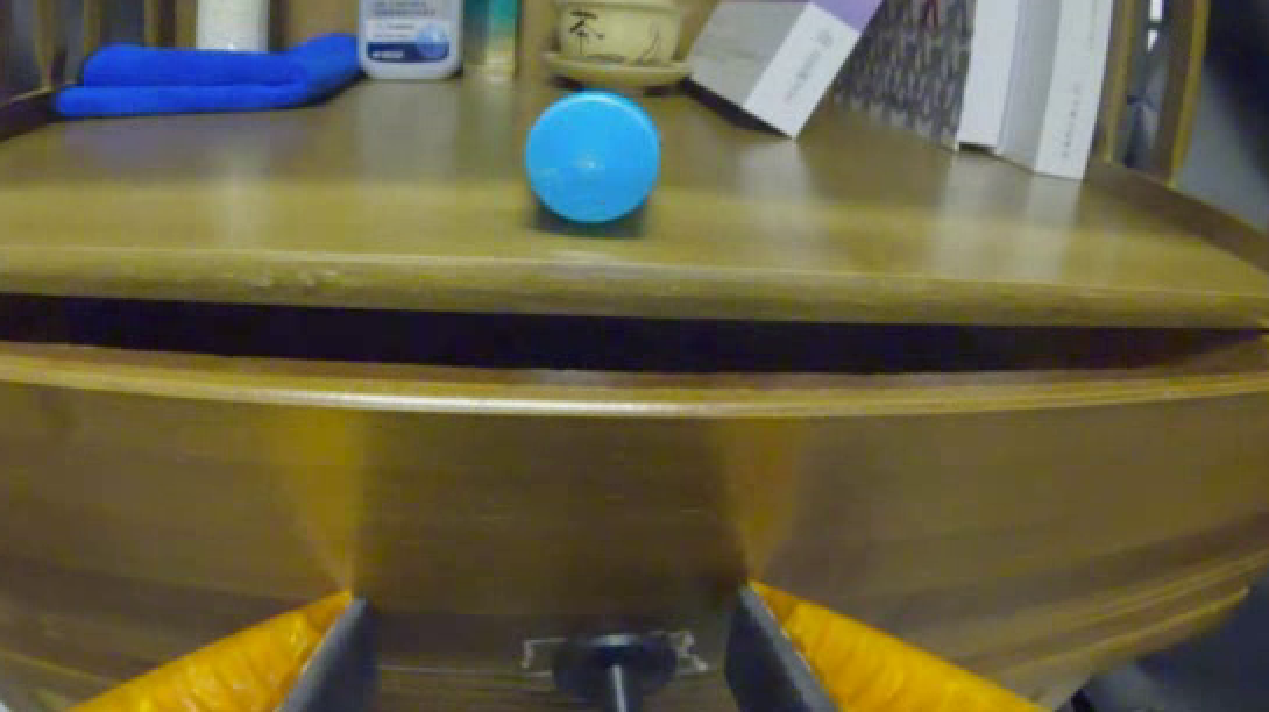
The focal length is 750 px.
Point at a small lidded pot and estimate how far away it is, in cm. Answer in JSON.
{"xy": [618, 26], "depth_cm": 37.2}
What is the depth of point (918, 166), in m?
0.280
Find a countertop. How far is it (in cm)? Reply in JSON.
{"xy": [345, 240], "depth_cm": 15.5}
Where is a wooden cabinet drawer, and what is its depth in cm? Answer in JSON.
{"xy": [532, 508], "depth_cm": 12.7}
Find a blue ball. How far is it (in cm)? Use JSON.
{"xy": [592, 157], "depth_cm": 16.1}
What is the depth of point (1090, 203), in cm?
25.7
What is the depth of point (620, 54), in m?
0.380
